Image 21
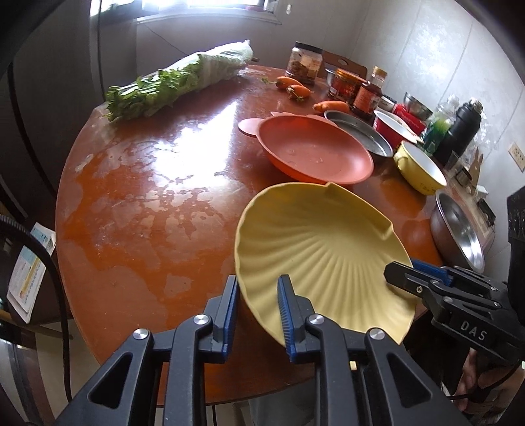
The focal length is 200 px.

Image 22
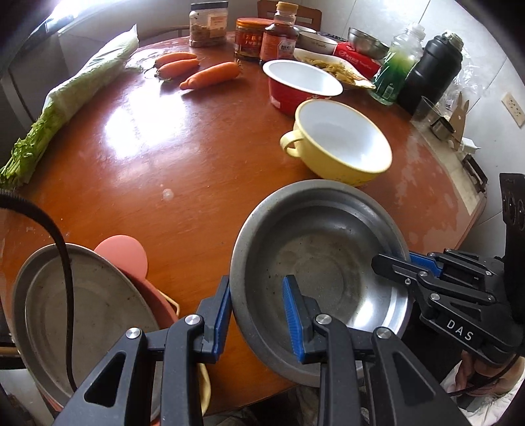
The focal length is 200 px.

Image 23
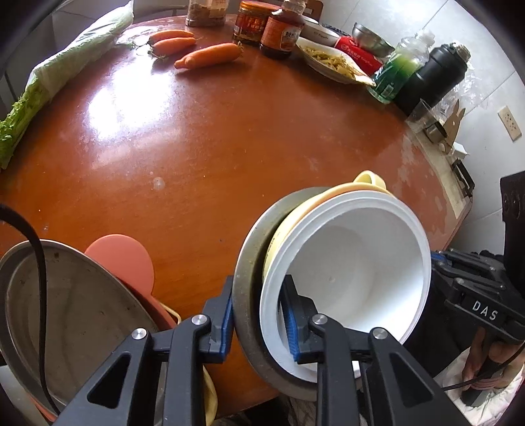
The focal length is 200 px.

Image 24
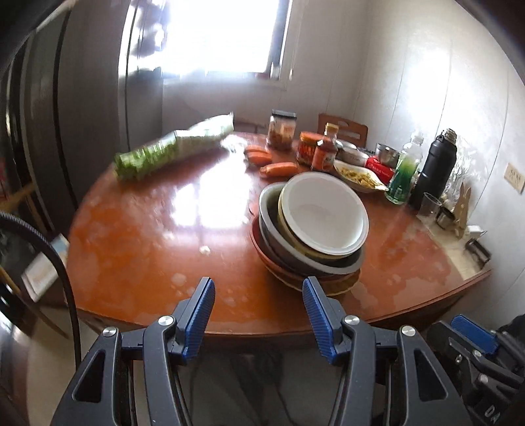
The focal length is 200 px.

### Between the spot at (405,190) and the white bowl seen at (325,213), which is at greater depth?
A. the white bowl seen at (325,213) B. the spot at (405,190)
B.

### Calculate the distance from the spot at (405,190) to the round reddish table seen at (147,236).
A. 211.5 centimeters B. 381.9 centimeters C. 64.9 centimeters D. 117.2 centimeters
C.

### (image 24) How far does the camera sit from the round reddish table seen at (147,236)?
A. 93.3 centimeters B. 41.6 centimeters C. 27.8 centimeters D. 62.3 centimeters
C.

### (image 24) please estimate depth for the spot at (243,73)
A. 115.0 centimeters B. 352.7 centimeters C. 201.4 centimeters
A.

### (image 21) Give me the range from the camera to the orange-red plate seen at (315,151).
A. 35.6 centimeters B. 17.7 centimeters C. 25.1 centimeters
C.

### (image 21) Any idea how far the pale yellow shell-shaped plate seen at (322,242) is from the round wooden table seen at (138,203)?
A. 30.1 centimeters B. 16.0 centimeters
B.

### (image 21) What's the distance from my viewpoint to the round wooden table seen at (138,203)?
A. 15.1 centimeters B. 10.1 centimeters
A.

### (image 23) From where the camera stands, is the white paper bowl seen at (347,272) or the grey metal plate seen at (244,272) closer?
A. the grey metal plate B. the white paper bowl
A.

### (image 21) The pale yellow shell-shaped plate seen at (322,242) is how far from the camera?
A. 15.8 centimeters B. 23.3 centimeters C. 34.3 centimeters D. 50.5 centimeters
A.

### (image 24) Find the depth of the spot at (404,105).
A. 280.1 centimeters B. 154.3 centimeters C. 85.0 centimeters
C.

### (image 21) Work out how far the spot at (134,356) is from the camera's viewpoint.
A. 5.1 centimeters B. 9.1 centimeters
A.

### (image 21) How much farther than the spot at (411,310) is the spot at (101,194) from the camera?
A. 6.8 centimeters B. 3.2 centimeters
B.

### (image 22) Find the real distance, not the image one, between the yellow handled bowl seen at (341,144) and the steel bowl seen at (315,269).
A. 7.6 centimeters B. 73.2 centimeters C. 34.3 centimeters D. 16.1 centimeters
D.

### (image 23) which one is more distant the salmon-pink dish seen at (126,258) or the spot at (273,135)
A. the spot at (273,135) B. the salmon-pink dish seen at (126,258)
A.

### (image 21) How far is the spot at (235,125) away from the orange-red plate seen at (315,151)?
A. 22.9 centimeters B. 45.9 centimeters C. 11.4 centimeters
C.

